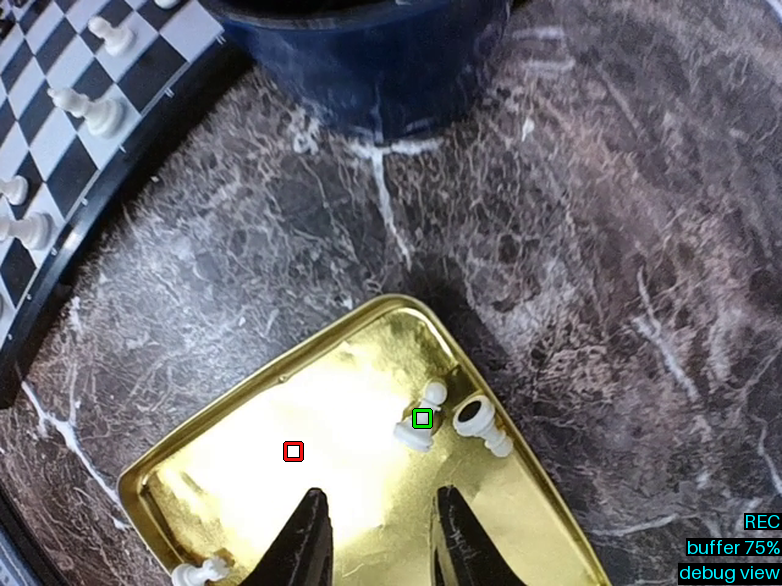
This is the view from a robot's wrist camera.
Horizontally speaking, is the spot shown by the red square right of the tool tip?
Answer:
Nope
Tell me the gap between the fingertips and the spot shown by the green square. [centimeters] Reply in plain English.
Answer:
Straight-line range from the fingertips to the spot shown by the green square: 5.1 cm.
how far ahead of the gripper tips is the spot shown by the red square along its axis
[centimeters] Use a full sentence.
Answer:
The approach-axis offset between the TCP and the spot shown by the red square is 5.2 cm.
